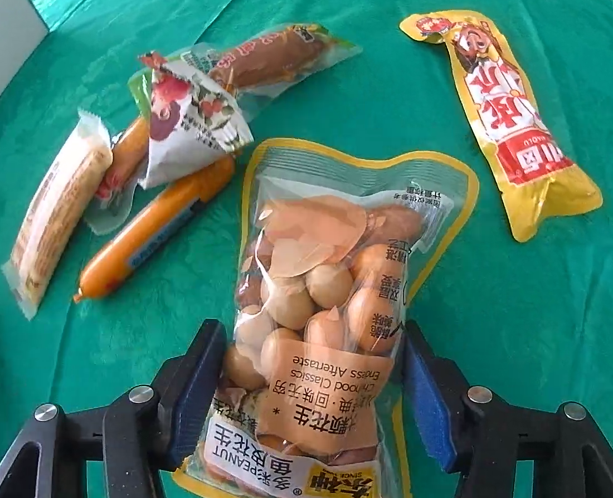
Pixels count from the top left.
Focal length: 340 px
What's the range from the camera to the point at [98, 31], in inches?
9.2in

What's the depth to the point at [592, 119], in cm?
15.6cm

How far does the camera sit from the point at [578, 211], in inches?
5.1in

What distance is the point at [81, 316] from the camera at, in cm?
14.3cm

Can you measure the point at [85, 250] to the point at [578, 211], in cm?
25.1cm

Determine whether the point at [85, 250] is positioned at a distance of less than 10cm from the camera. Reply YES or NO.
NO

